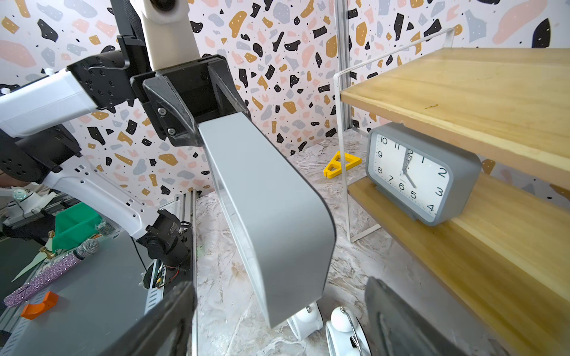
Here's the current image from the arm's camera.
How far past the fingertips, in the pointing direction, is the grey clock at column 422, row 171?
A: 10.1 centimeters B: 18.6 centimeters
B: 18.6 centimeters
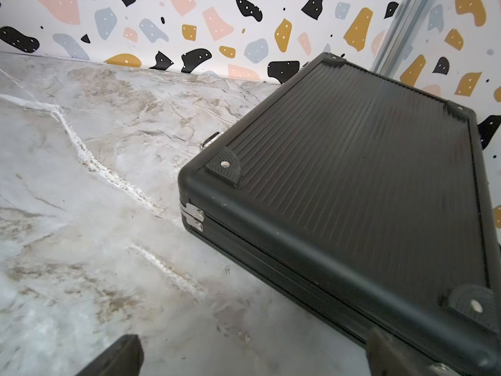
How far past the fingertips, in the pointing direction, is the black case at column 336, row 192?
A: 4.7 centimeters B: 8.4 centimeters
B: 8.4 centimeters
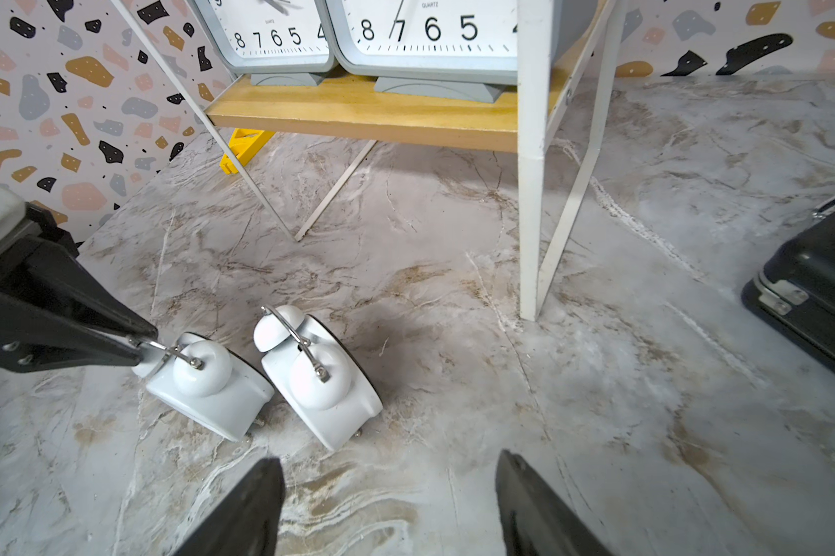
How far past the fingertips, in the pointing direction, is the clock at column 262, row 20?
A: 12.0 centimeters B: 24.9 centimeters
B: 24.9 centimeters
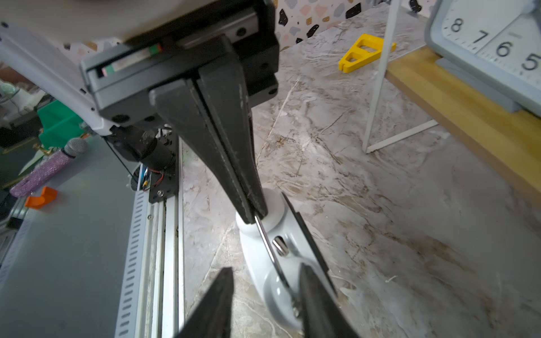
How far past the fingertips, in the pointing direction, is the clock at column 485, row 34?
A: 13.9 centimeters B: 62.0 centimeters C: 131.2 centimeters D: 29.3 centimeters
A: 13.9 centimeters
